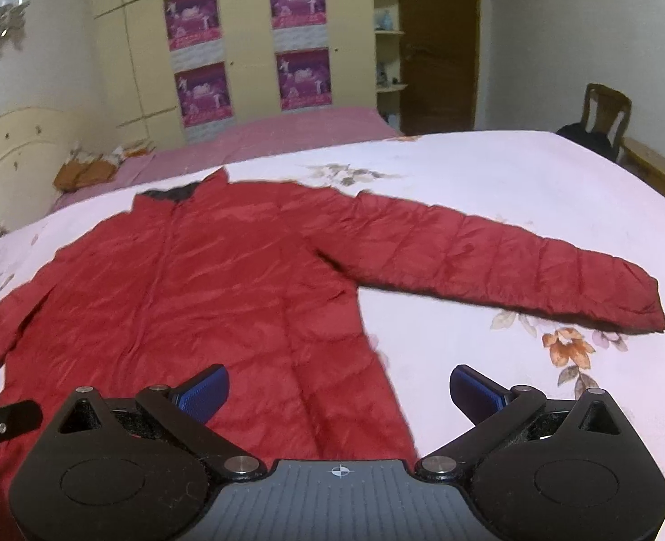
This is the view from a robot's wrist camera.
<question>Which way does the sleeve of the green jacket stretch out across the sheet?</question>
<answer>The jacket is red, not green, and its fully visible sleeve stretches out to the right.</answer>
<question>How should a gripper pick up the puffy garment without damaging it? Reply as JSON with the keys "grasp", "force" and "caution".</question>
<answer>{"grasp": "pinch a fold of the fabric, such as at a sleeve or shoulder", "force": "gentle but firm enough that the smooth fabric doesn't slip", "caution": "lift slowly and avoid snagging the quilted stitching or the front closure"}</answer>
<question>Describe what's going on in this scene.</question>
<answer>A robot gripper with two open fingers is positioned over a garment spread out on a pale floral sheet. Behind it is a pink-covered surface in front of cream panels with purple pictures on them. A door, some shelves and a chair can be seen towards the back of the room.</answer>
<question>Can you see whether the wooden chair seen at (603, 109) or the spot at (150, 212) is farther from the camera?</question>
<answer>wooden chair seen at (603, 109)</answer>
<question>Where along the depth axis is the spot at (194, 14), counting from the camera (inches)?</question>
<answer>68.1</answer>
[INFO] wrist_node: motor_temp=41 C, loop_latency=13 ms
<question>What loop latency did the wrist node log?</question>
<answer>13 ms</answer>
